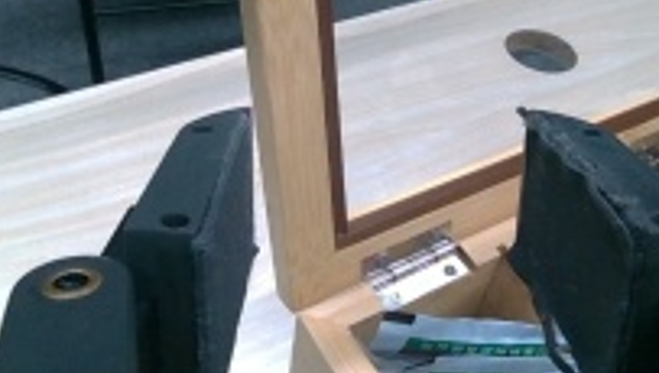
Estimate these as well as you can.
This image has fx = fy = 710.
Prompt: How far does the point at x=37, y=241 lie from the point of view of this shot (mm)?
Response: 331 mm

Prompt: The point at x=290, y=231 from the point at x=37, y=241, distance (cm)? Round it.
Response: 17 cm

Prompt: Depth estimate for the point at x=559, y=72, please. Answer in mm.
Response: 269 mm

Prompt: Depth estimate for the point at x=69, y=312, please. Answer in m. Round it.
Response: 0.06 m

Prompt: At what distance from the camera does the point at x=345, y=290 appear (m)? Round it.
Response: 0.24 m

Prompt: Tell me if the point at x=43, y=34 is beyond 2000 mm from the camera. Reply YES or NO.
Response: NO

